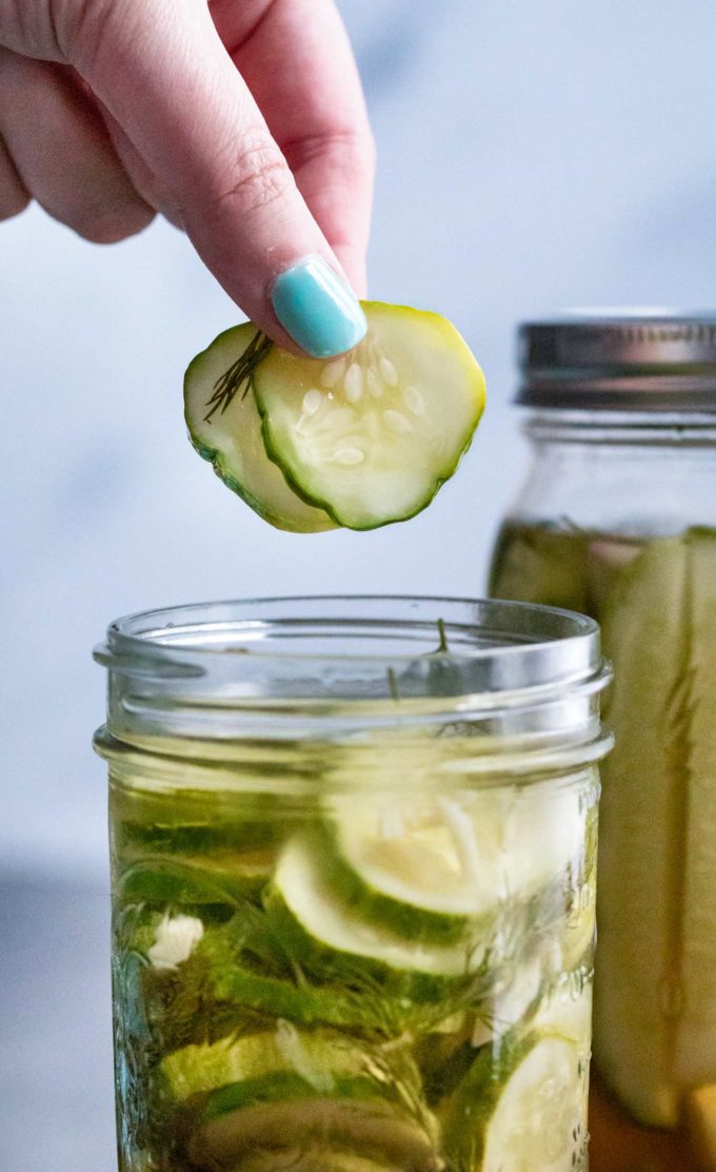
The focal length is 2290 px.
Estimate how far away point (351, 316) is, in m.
0.418
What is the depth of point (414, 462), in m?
0.415
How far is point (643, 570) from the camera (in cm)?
44.6
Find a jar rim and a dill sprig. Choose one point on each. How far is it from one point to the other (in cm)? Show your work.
Jar rim: at (358, 671), depth ≈ 38.2 cm
Dill sprig: at (239, 375), depth ≈ 42.7 cm
Offset in the image plane ≈ 5.8 cm
Depth offset = 42.7 - 38.2 = 4.5 cm
Straight-line distance = √(offset in the image plane² + depth offset²) = √(5.8² + 4.5²) = 7.3 cm
